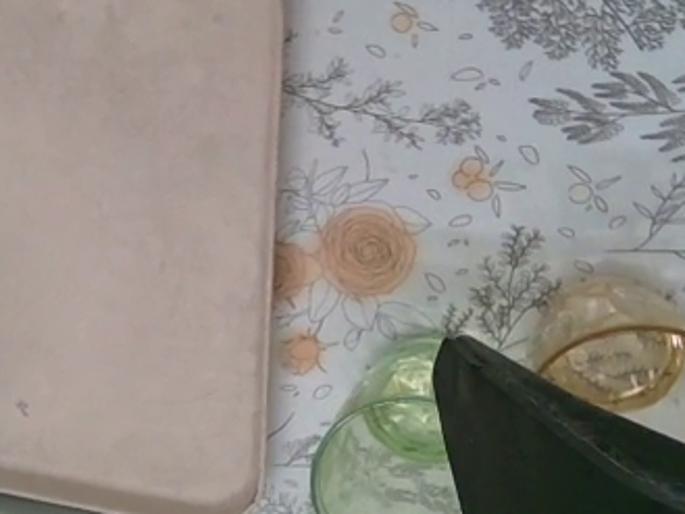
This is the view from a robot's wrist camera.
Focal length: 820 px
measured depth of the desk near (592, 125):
32 centimeters.
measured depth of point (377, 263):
35 centimeters.
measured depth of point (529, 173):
33 centimeters.
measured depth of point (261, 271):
35 centimeters.
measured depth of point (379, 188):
34 centimeters.
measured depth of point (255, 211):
35 centimeters.
